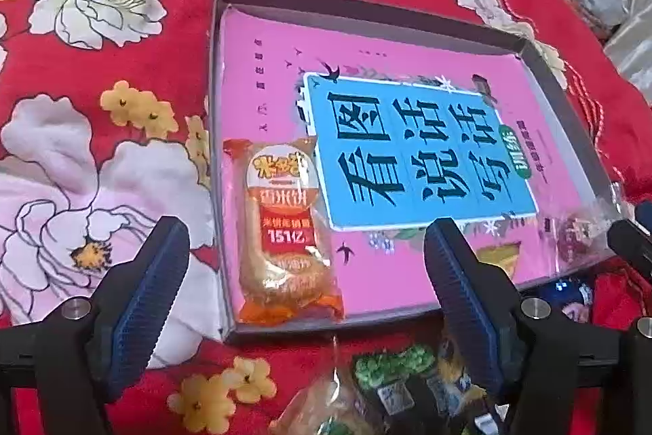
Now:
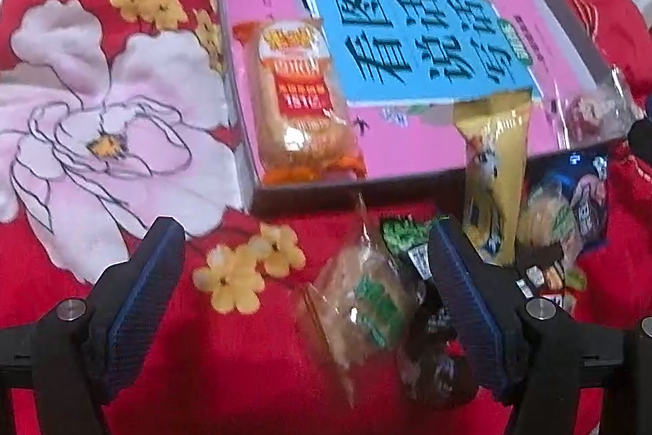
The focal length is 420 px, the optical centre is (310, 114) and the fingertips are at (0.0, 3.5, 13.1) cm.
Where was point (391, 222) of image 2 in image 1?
[364, 358]
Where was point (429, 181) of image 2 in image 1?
[406, 321]
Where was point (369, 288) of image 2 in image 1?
[334, 428]
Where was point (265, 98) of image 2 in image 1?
[249, 230]
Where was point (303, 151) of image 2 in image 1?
[282, 291]
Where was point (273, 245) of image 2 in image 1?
[245, 377]
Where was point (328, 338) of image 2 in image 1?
out of view
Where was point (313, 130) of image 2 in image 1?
[294, 270]
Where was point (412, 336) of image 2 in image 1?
out of view
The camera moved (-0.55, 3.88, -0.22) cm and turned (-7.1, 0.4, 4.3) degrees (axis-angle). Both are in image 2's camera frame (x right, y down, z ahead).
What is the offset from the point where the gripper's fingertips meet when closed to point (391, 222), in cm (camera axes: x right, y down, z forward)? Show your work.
In image 1: (364, 358)
Lens distortion: too large to triangulate
Depth by eye ~ 18.2 cm
Right of the camera ~ 3.6 cm
Down from the camera ~ 4.9 cm
From the fingertips = (right, down, depth) - fingertips = (3.6, 4.9, 18.2) - (0.0, 3.5, 13.1) = (3.6, 1.4, 5.1) cm
Between the fingers? no
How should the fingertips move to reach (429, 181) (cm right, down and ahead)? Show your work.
In image 1: (406, 321)
Lens distortion: too large to triangulate
Depth by eye ~ 18.6 cm
Right of the camera ~ 5.5 cm
Down from the camera ~ 3.1 cm
From the fingertips = (right, down, depth) - fingertips = (5.5, 3.1, 18.6) - (0.0, 3.5, 13.1) = (5.5, -0.4, 5.5) cm
Between the fingers? no
